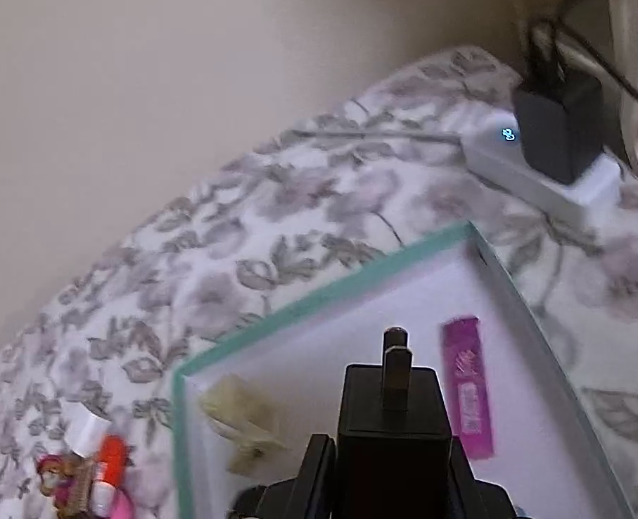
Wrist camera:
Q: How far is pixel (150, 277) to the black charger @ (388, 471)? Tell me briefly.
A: Close to 0.41 m.
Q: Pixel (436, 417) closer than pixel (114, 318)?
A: yep
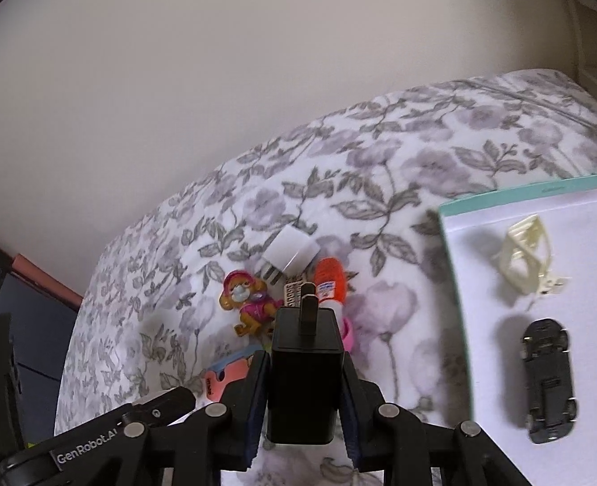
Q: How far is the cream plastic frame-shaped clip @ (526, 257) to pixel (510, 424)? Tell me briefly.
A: Close to 0.11 m.
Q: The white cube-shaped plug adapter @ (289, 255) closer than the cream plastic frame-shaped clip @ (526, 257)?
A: nope
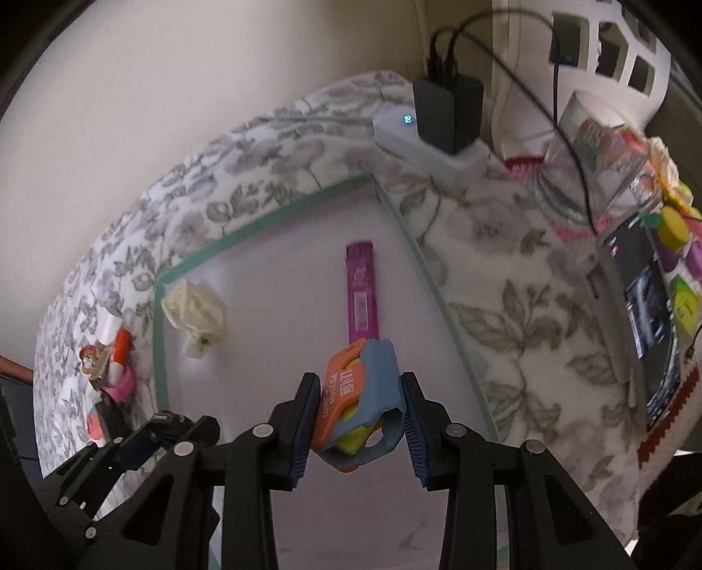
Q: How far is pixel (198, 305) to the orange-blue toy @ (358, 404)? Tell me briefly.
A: Close to 0.16 m.
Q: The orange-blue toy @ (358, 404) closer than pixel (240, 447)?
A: nope
